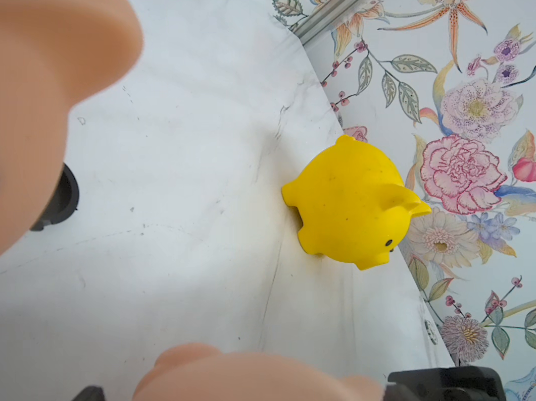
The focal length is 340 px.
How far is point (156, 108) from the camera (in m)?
0.242
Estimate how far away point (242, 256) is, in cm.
25.0
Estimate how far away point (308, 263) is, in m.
0.334
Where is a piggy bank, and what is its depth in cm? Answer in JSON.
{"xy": [351, 198], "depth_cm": 29.6}
